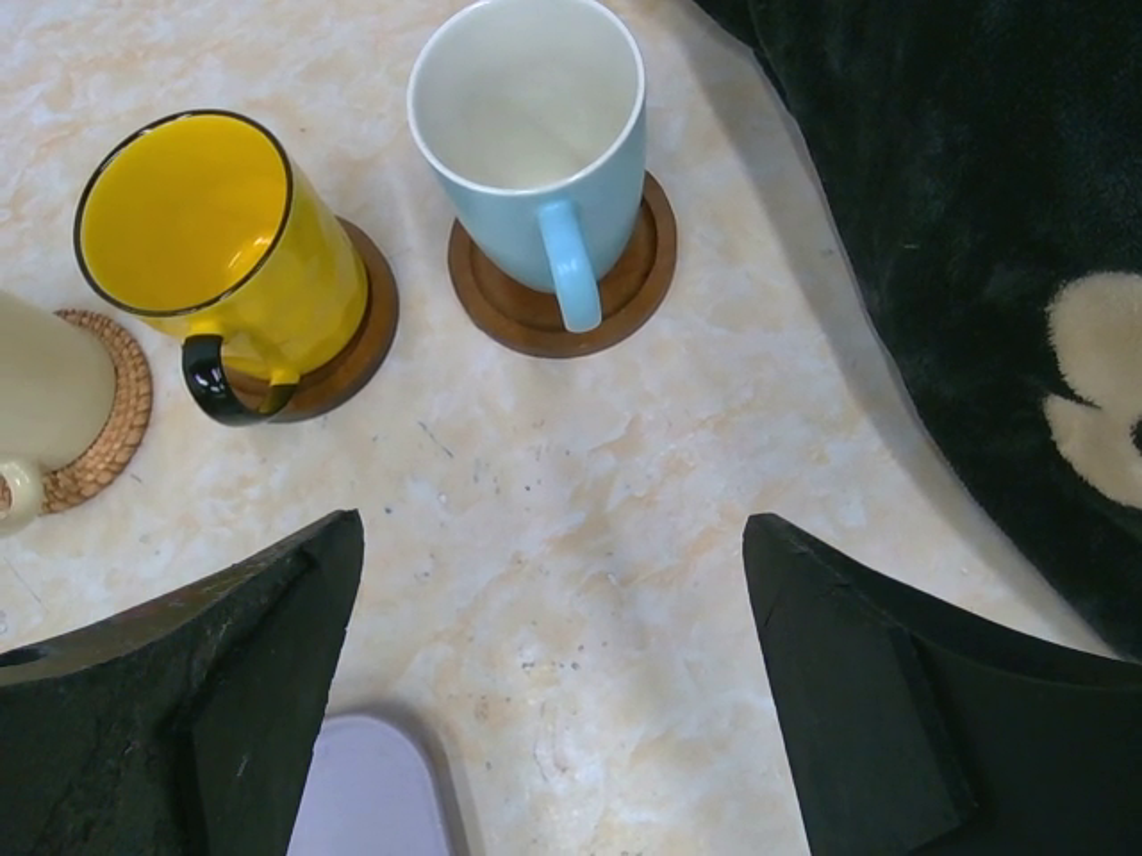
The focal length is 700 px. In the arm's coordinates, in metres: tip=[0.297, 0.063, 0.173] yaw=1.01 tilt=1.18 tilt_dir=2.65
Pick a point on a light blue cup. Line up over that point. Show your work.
Light blue cup: at (525, 88)
Going straight down, the gripper lands at: (616, 590)
Gap right in the image ≈ -0.026 m
Gap up in the image ≈ 0.188 m
Image right, in the arm's axes = (cos(yaw), sin(yaw)) = (cos(1.01), sin(1.01)) = (0.532, 0.847)
Image up, in the arm's axes = (-sin(yaw), cos(yaw)) = (-0.847, 0.532)
Move = gap right · image right + gap up · image up = -0.026 · (0.532, 0.847) + 0.188 · (-0.847, 0.532) = (-0.173, 0.078) m
New position = tip + move = (0.297, 0.063) + (-0.173, 0.078) = (0.124, 0.141) m
Length of the move = √((-0.173)² + 0.078²) = 0.190 m
Lined up before the move (within 0.02 m)? 0.190 ≥ 0.02, so no
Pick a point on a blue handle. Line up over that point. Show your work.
Blue handle: at (577, 289)
Going straight down, the gripper lands at: (616, 590)
Gap right in the image ≈ -0.003 m
Gap up in the image ≈ 0.087 m
Image right, in the arm's axes = (cos(yaw), sin(yaw)) = (cos(1.01), sin(1.01)) = (0.532, 0.847)
Image up, in the arm's axes = (-sin(yaw), cos(yaw)) = (-0.847, 0.532)
Move = gap right · image right + gap up · image up = -0.003 · (0.532, 0.847) + 0.087 · (-0.847, 0.532) = (-0.075, 0.044) m
New position = tip + move = (0.297, 0.063) + (-0.075, 0.044) = (0.222, 0.107) m
Length of the move = √((-0.075)² + 0.044²) = 0.087 m
Lined up before the move (within 0.02 m)? 0.087 ≥ 0.02, so no
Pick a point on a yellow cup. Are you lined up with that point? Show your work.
Yellow cup: at (204, 232)
Going straight down, the gripper lands at: (616, 590)
Gap right in the image ≈ -0.179 m
Gap up in the image ≈ 0.155 m
Image right, in the arm's axes = (cos(yaw), sin(yaw)) = (cos(1.01), sin(1.01)) = (0.532, 0.847)
Image up, in the arm's axes = (-sin(yaw), cos(yaw)) = (-0.847, 0.532)
Move = gap right · image right + gap up · image up = -0.179 · (0.532, 0.847) + 0.155 · (-0.847, 0.532) = (-0.227, -0.069) m
New position = tip + move = (0.297, 0.063) + (-0.227, -0.069) = (0.070, -0.006) m
Length of the move = √((-0.227)² + (-0.069)²) = 0.237 m
Lined up (within 0.02 m)? 0.237 ≥ 0.02, so no
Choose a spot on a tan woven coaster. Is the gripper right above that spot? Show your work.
Tan woven coaster: at (93, 471)
Going straight down, the gripper lands at: (616, 590)
Gap right in the image ≈ -0.254 m
Gap up in the image ≈ 0.058 m
Image right, in the arm's axes = (cos(yaw), sin(yaw)) = (cos(1.01), sin(1.01)) = (0.532, 0.847)
Image up, in the arm's axes = (-sin(yaw), cos(yaw)) = (-0.847, 0.532)
Move = gap right · image right + gap up · image up = -0.254 · (0.532, 0.847) + 0.058 · (-0.847, 0.532) = (-0.184, -0.184) m
New position = tip + move = (0.297, 0.063) + (-0.184, -0.184) = (0.113, -0.121) m
Length of the move = √((-0.184)² + (-0.184)²) = 0.260 m
Lined up (within 0.02 m)? 0.260 ≥ 0.02, so no
